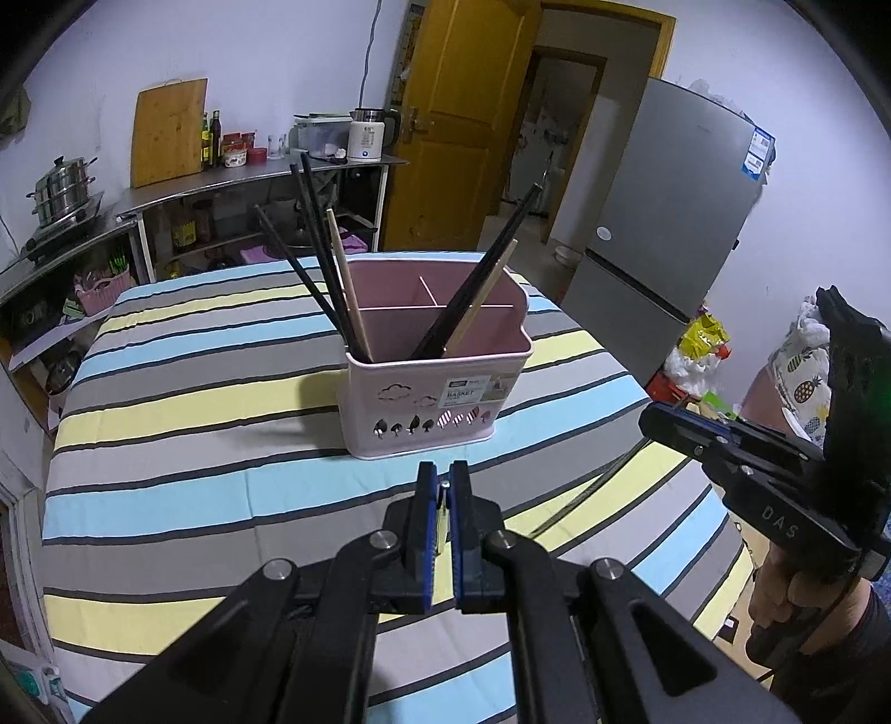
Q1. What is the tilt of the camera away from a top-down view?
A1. 49°

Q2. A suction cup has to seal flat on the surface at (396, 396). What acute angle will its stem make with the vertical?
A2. 90°

